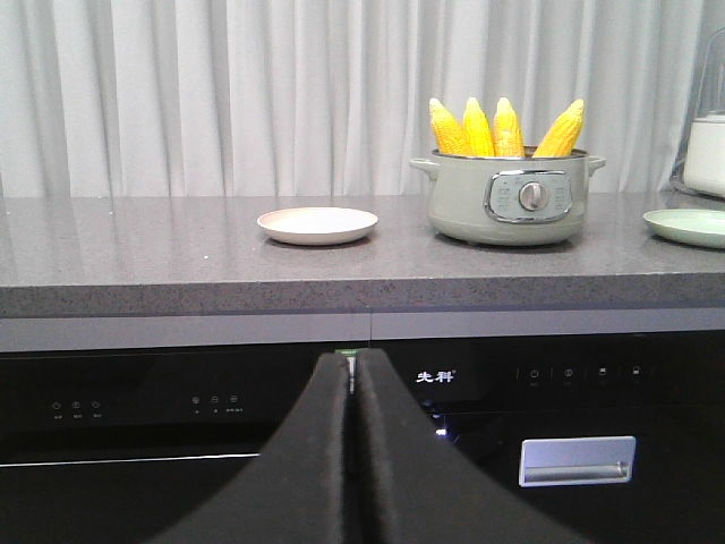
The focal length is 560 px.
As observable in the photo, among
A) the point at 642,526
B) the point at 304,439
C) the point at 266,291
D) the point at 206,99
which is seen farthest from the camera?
the point at 206,99

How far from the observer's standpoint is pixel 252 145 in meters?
1.26

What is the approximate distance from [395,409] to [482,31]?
4.087 feet

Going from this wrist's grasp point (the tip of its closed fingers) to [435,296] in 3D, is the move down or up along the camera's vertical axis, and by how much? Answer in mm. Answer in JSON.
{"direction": "down", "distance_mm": 30}

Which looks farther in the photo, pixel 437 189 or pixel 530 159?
pixel 437 189

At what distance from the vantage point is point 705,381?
76.9cm

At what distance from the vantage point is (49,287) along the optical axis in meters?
0.67

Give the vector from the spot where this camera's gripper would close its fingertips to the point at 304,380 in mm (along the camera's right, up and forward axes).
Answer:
(-58, -139, 602)

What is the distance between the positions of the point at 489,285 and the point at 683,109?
87.8cm

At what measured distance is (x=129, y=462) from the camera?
0.74 m

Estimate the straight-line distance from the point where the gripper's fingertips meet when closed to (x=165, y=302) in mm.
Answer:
617

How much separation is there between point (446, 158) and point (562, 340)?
30.0cm

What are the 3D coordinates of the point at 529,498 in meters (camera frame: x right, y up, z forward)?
(0.255, -0.352, 0.800)

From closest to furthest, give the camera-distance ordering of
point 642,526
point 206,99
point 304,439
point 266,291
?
point 304,439
point 266,291
point 642,526
point 206,99

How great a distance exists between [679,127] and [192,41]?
1.09 meters

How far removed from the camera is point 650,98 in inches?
49.95

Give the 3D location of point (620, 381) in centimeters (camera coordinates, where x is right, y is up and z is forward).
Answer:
(36.4, -17.8, 76.1)

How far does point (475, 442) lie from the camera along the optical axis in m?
0.76

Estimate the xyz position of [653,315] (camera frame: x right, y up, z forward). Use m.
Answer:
(0.395, -0.087, 0.736)

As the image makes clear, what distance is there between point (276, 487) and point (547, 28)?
1340mm

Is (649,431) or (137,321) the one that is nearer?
(137,321)

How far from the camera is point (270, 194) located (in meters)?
1.29

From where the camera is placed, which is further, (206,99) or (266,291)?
(206,99)

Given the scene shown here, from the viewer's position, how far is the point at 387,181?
1.30 meters

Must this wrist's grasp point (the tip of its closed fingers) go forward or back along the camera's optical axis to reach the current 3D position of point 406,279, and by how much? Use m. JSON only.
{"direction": "forward", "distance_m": 0.579}

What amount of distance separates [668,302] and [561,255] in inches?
5.56

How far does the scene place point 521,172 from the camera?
0.77 metres
